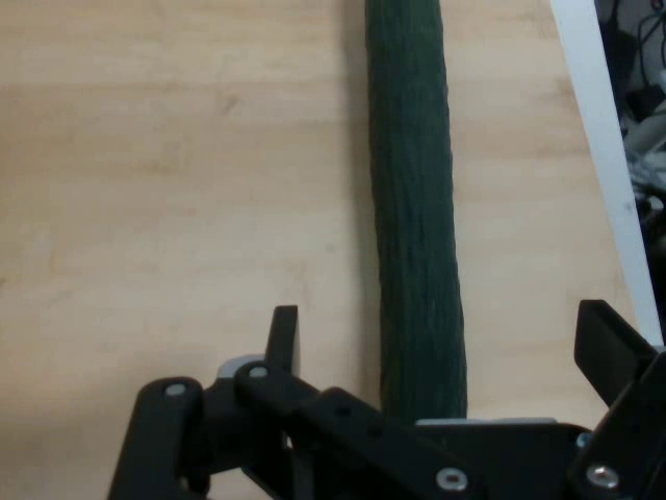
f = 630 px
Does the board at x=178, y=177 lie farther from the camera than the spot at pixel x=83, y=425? yes
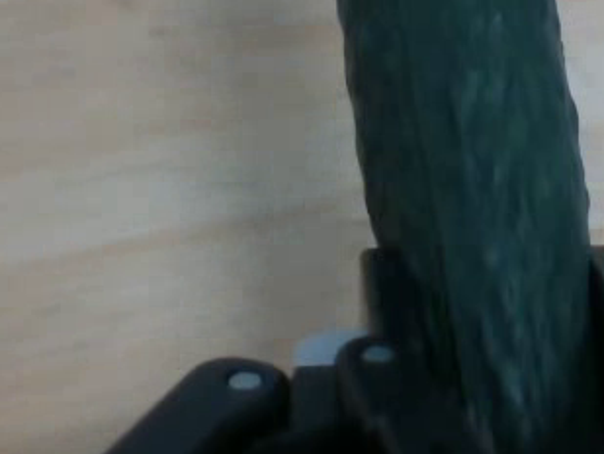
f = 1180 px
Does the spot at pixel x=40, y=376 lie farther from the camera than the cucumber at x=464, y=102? yes
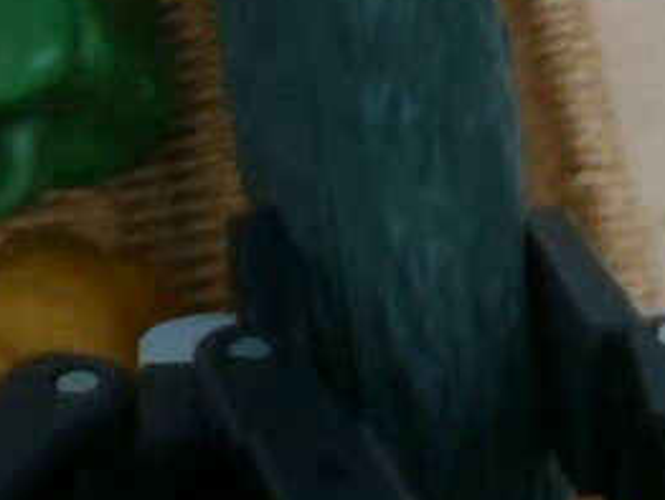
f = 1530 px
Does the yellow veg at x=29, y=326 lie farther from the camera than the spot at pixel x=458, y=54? yes
